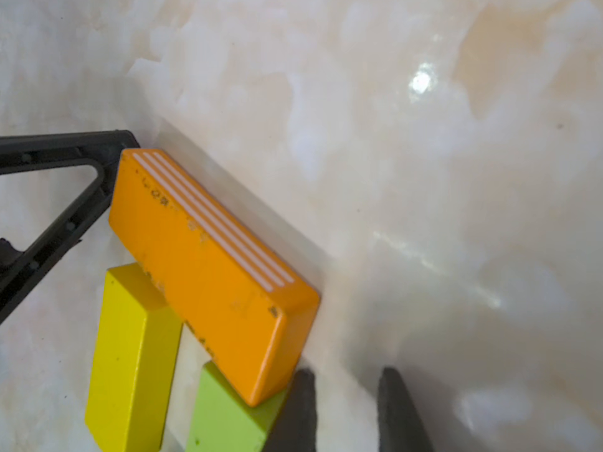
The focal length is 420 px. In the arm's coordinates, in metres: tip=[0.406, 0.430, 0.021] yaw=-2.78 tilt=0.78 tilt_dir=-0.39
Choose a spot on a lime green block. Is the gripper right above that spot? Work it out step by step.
Lime green block: at (227, 431)
Spot straight below the gripper: (374, 392)
Error right in the picture ~ -0.035 m
Error up in the picture ~ -0.014 m
Picture right, in the arm's axes = (cos(yaw), sin(yaw)) = (cos(-2.78), sin(-2.78)) = (-0.935, -0.354)
Picture up, in the arm's axes = (-sin(yaw), cos(yaw)) = (0.354, -0.935)
Move = error right * picture right + error up * picture up = -0.035 * (-0.935, -0.354) + (-0.014) * (0.354, -0.935) = (0.028, 0.025) m
New position = tip + move = (0.406, 0.430) + (0.028, 0.025) = (0.434, 0.455) m
Distance to move = sqrt(0.028**2 + 0.025**2) = 0.038 m
Lined up (within 0.02 m)? 0.038 >= 0.02, so no
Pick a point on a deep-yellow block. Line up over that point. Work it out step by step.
Deep-yellow block: at (140, 325)
Spot straight below the gripper: (374, 392)
Error right in the picture ~ -0.080 m
Error up in the picture ~ 0.003 m
Picture right, in the arm's axes = (cos(yaw), sin(yaw)) = (cos(-2.78), sin(-2.78)) = (-0.935, -0.354)
Picture up, in the arm's axes = (-sin(yaw), cos(yaw)) = (0.354, -0.935)
Move = error right * picture right + error up * picture up = -0.080 * (-0.935, -0.354) + 0.003 * (0.354, -0.935) = (0.076, 0.026) m
New position = tip + move = (0.406, 0.430) + (0.076, 0.026) = (0.482, 0.456) m
Distance to move = sqrt(0.076**2 + 0.026**2) = 0.080 m
Lined up to begin with (within 0.02 m)? 0.080 >= 0.02, so no
